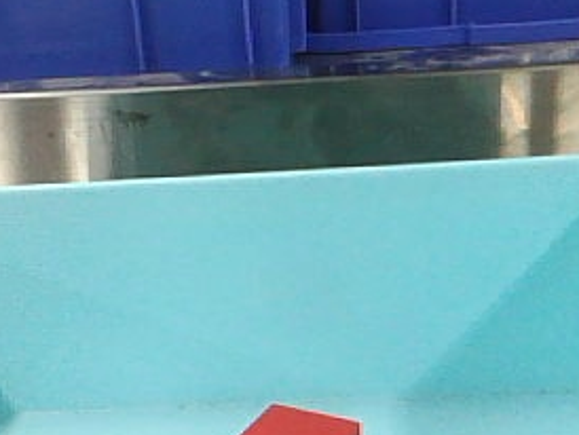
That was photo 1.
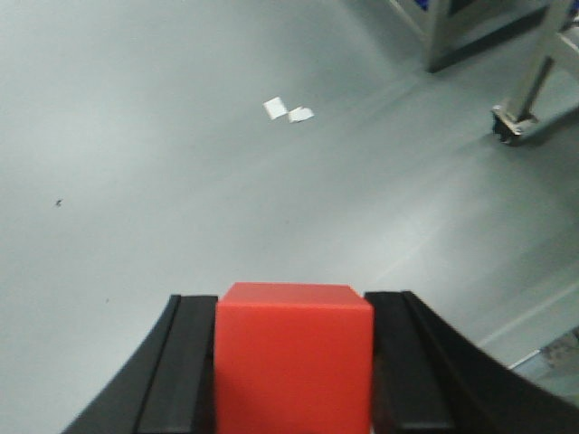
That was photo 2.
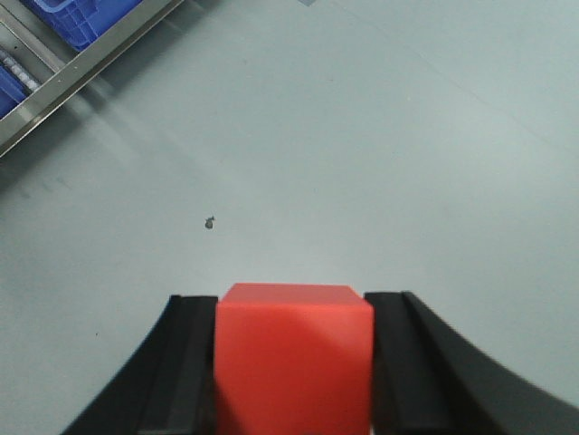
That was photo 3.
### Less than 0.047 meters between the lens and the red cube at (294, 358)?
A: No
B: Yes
A

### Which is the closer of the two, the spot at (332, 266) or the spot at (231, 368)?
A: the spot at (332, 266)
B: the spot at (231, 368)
B

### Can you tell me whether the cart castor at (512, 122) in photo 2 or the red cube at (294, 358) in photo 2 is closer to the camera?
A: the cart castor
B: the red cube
B

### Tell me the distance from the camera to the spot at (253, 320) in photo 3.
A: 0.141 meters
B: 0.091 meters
B

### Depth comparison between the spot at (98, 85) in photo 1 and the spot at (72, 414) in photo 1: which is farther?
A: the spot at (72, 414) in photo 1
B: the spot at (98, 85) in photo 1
B

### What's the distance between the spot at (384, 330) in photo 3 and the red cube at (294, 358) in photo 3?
0.019 meters

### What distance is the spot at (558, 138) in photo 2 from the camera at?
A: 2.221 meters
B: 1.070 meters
B

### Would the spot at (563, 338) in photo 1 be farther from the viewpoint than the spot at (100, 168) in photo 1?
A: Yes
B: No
B

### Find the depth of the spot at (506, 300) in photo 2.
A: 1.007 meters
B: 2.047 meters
A

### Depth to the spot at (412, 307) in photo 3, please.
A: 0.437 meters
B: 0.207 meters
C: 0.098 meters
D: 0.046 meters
C

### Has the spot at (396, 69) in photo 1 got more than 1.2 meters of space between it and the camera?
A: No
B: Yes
A

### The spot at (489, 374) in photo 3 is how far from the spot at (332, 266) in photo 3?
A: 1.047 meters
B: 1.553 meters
A

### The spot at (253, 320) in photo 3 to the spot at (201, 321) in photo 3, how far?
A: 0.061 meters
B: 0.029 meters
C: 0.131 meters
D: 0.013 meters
D

